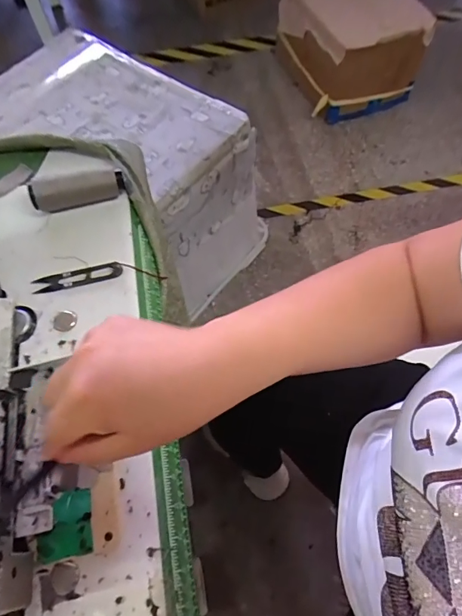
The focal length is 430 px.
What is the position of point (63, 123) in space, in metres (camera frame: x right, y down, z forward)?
(-0.424, -0.468, 1.090)

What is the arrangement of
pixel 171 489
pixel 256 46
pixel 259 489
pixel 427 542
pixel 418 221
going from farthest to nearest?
pixel 256 46 → pixel 418 221 → pixel 259 489 → pixel 171 489 → pixel 427 542

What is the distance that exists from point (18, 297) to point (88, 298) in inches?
3.22

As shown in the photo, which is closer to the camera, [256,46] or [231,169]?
[231,169]

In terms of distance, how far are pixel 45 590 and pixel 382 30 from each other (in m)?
2.19

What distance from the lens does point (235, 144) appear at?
1090mm

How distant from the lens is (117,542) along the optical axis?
1.209ft

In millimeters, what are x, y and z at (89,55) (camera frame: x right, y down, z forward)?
(-416, -745, 1268)

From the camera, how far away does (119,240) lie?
1.742 ft

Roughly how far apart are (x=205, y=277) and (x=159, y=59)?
1.75 metres

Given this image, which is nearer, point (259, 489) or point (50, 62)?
point (259, 489)

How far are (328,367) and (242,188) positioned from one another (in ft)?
3.20

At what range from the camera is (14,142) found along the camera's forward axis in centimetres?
58.7

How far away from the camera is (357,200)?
163.3 centimetres

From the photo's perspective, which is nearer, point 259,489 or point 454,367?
point 454,367

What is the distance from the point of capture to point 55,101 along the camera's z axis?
3.749 ft

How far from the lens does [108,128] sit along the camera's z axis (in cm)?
108.9

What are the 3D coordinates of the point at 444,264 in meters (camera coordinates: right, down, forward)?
(0.168, -0.034, 0.338)

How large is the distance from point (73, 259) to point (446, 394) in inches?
16.31

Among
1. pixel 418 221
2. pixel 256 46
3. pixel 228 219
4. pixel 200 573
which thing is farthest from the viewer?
pixel 256 46

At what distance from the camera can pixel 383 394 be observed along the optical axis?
1.885ft

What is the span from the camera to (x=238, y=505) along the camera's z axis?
108.1 centimetres

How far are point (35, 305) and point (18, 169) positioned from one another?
21.0 centimetres
